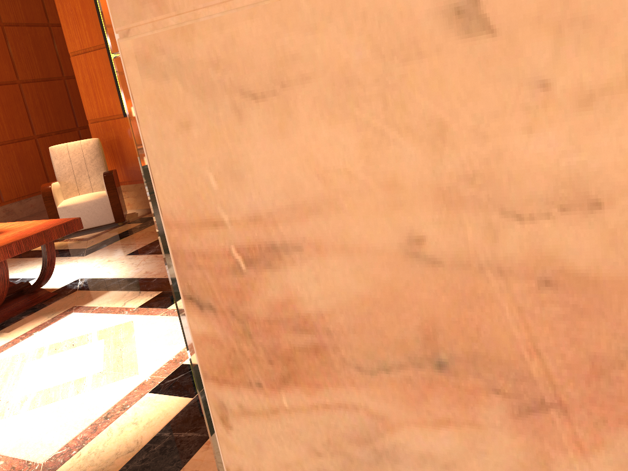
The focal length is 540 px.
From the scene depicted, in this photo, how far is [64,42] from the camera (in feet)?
28.1

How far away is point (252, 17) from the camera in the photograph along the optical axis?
0.24 metres

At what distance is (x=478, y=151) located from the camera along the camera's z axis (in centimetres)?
22

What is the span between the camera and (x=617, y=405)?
0.73 ft

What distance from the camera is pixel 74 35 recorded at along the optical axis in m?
6.34

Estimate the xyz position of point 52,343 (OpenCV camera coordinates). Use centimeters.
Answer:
(-147, 73, 306)

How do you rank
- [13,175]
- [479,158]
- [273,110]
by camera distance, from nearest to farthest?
1. [479,158]
2. [273,110]
3. [13,175]

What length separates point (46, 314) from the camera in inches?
140

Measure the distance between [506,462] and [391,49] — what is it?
193 millimetres

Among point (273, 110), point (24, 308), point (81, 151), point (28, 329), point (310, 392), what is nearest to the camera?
point (273, 110)

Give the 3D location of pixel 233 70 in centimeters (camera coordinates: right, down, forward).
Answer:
(-4, -7, 25)

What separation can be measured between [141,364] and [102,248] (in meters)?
2.74

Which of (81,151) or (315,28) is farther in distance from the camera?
(81,151)

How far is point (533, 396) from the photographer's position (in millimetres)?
236

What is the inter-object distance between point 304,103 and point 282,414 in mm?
171

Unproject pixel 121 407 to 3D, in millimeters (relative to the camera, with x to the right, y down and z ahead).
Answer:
(-800, 804, 2254)

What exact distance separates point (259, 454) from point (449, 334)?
0.48 feet

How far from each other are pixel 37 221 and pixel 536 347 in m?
4.24

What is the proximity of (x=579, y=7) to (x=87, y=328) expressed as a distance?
3.40 m

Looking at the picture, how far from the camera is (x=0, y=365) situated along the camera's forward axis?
9.45 feet

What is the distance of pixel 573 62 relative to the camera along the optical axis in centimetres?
19

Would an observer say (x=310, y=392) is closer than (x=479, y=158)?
No
